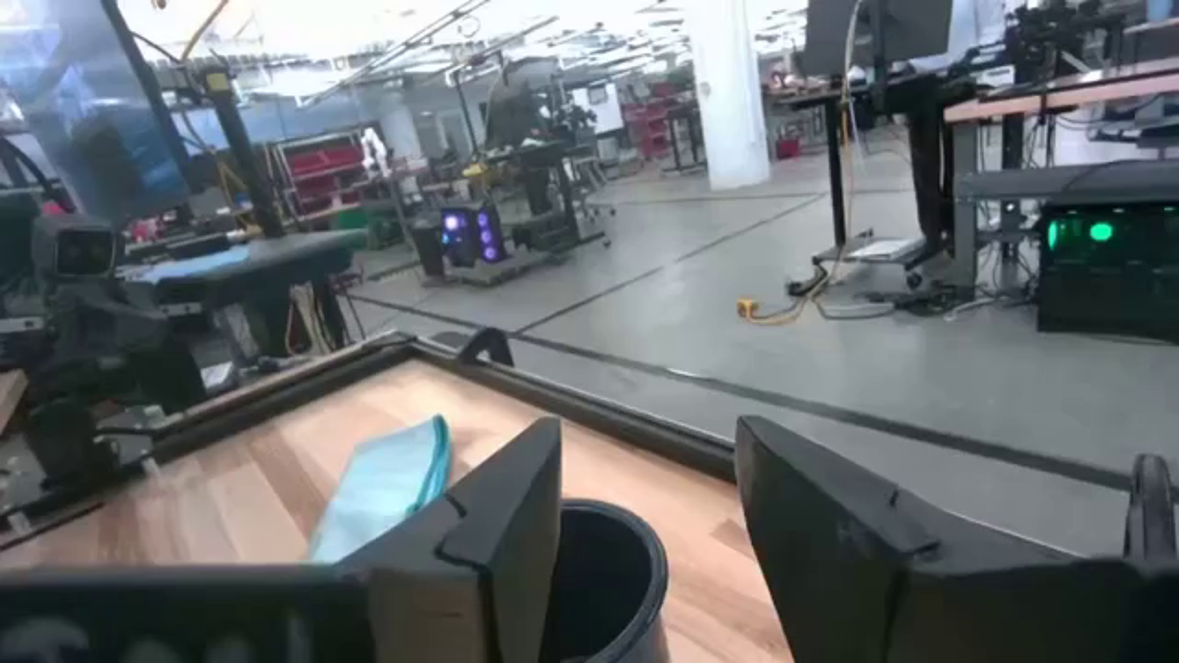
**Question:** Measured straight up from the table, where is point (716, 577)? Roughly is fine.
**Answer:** 0 cm

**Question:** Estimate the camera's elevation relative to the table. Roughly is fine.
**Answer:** 25 cm

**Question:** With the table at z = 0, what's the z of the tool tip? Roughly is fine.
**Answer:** 20 cm

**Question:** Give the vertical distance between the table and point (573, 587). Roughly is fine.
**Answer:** 5 cm

